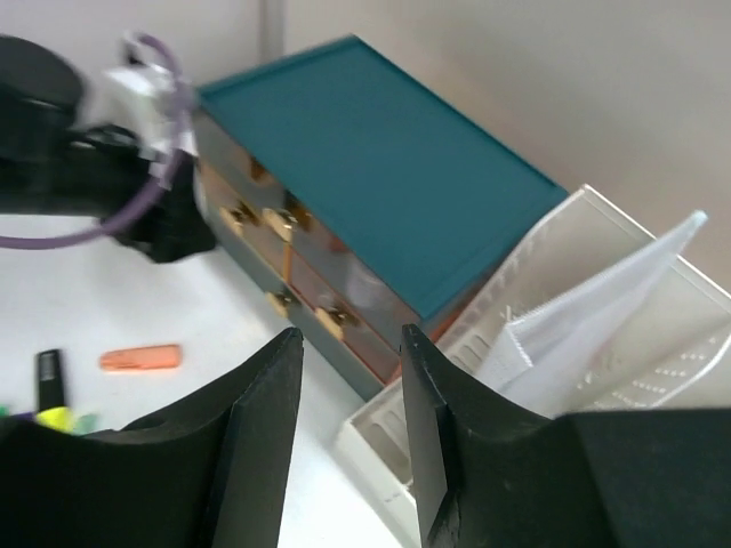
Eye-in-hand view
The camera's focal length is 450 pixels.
Pixel 443,417 appears at a camera distance of 7 cm.
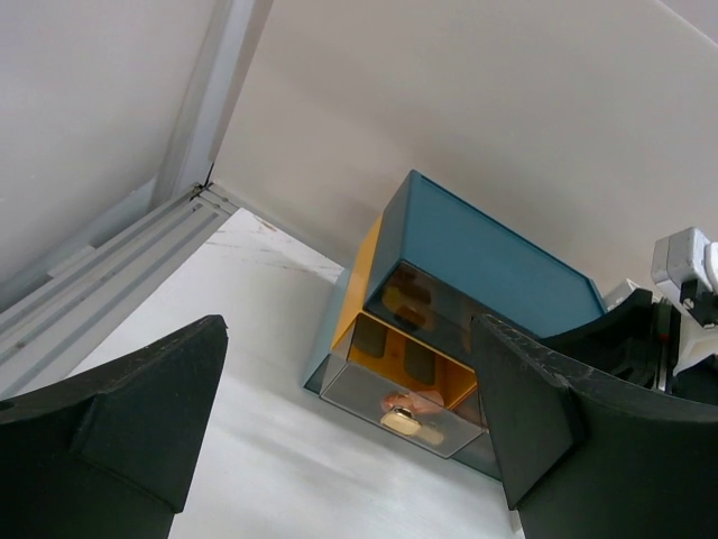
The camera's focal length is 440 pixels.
Pixel 230,120 appears at a camera distance of 71 cm.
